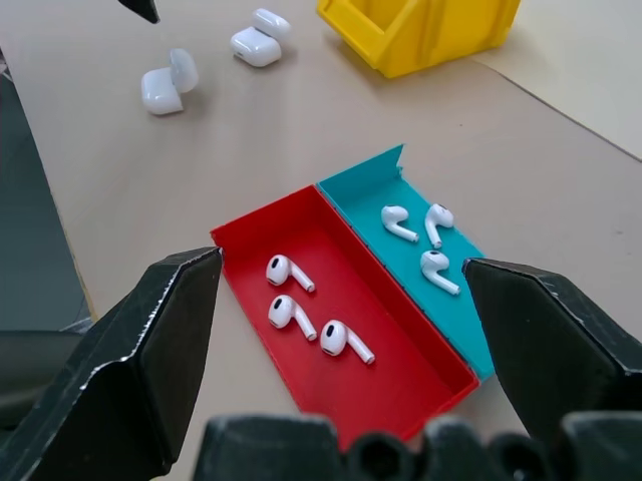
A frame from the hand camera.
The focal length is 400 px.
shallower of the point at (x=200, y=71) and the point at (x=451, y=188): The point at (x=451, y=188).
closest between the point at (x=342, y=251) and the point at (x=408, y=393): The point at (x=408, y=393).
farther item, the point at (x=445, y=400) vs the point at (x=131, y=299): The point at (x=445, y=400).
